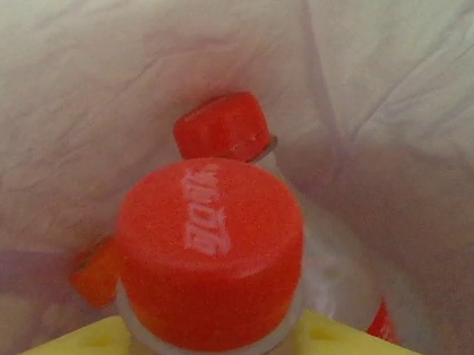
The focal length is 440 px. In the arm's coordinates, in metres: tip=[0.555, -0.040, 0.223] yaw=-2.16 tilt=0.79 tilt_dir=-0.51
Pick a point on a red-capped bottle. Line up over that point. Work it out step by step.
Red-capped bottle: pixel (209, 249)
Spot straight below the gripper: (209, 337)
Gap right in the picture ≈ 0.004 m
Gap up in the picture ≈ 0.012 m
Picture right, in the arm's axes = (cos(yaw), sin(yaw)) = (cos(-2.16), sin(-2.16)) = (-0.556, -0.831)
Picture up, in the arm's axes = (-sin(yaw), cos(yaw)) = (0.831, -0.556)
Move = gap right × picture right + gap up × picture up = 0.004 × (-0.556, -0.831) + 0.012 × (0.831, -0.556) = (0.008, -0.010) m
Goal = tip + move = (0.555, -0.040) + (0.008, -0.010) = (0.563, -0.050) m
Length of the move = √(0.008² + (-0.010)²) = 0.013 m
Lined up before moving (within 0.02 m)? 0.013 < 0.02, so yes
